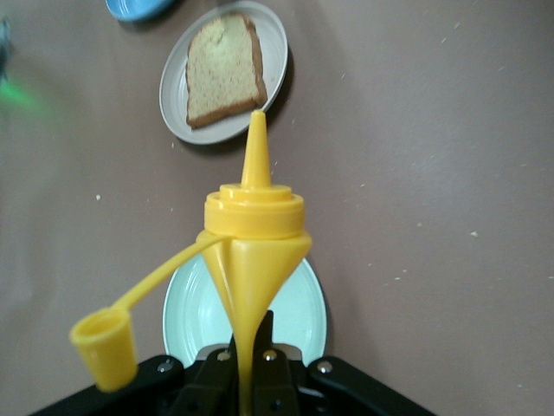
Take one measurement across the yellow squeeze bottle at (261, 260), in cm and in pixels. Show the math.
Real size: about 3.7 cm
Edges: (211, 273), (308, 249)
Size in the image = sqrt((308 - 211)^2 + (273 - 249)^2) = 100 px
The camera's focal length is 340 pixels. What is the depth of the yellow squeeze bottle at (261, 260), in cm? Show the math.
Distance from the camera = focal length * real size / size in the image = 340 * 3.7 / 100 = 12.6 cm
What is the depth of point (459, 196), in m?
0.31
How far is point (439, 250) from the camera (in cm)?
30.7
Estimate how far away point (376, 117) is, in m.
0.36
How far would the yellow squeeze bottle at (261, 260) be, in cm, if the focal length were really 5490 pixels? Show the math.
Distance from the camera = focal length * real size / size in the image = 5490 * 3.7 / 100 = 203.1 cm
